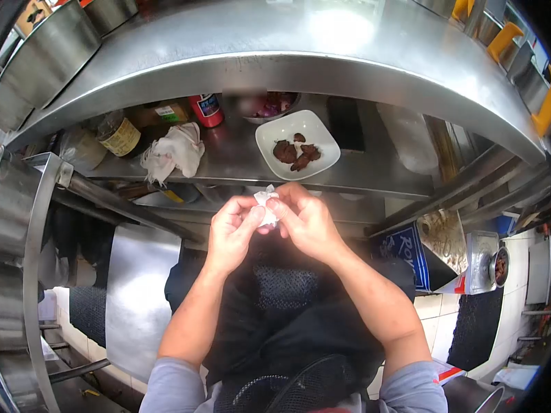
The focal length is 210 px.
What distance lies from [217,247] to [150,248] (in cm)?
67.4

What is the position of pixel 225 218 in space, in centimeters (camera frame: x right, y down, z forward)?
(-7.3, 1.7, 30.7)

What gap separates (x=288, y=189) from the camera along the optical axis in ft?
1.015

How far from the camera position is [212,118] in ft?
1.515

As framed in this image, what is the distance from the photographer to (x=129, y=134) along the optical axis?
0.413 meters

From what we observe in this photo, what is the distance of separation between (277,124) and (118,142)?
38.8 centimetres

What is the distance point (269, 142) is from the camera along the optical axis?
446 mm

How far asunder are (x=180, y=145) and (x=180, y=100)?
14.1 centimetres

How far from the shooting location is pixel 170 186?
26.16 inches

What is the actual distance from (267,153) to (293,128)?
83 millimetres

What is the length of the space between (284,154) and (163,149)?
28.1cm

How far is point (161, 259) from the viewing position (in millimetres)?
770

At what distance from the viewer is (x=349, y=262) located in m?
0.291

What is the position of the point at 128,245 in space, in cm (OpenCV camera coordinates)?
(-62.7, 17.2, 73.9)

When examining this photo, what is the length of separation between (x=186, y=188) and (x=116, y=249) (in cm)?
44.8

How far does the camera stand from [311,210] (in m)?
0.290

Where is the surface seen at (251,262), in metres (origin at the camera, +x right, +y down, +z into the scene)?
(-0.097, 0.236, 0.865)

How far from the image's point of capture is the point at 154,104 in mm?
428

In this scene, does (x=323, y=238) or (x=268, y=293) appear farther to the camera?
(x=268, y=293)
